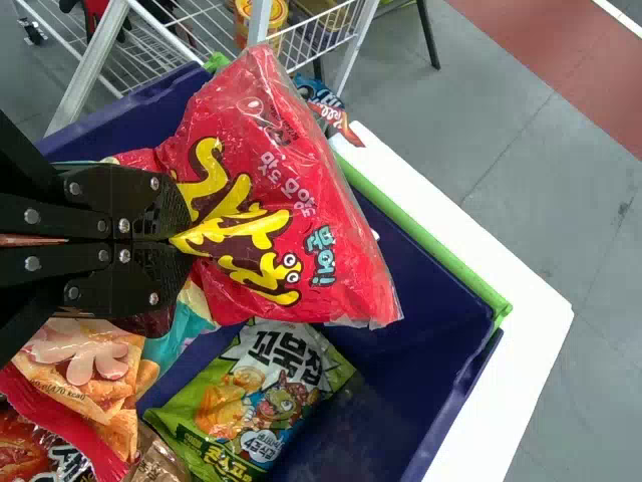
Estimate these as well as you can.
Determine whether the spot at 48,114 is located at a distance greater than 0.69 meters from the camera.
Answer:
yes
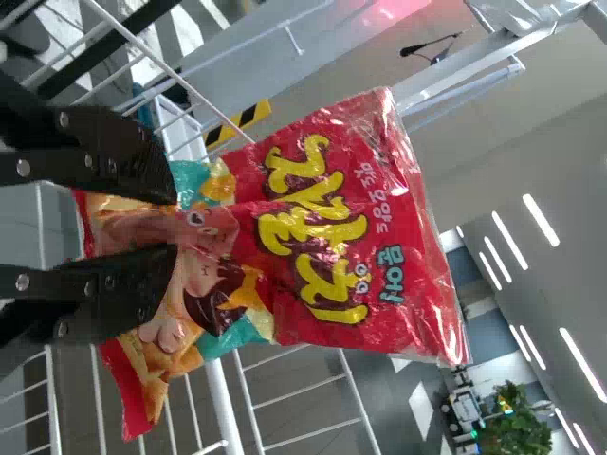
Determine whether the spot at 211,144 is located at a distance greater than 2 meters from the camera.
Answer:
no
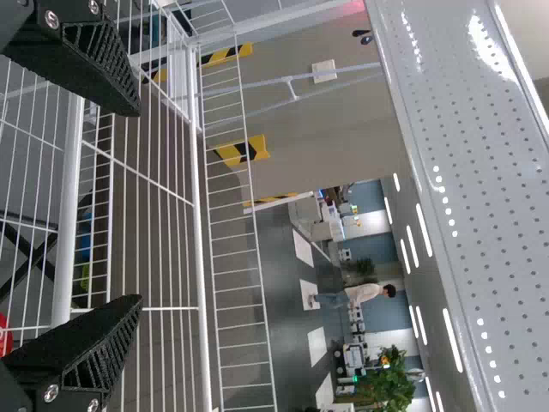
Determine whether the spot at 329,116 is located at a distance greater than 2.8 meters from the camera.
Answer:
no
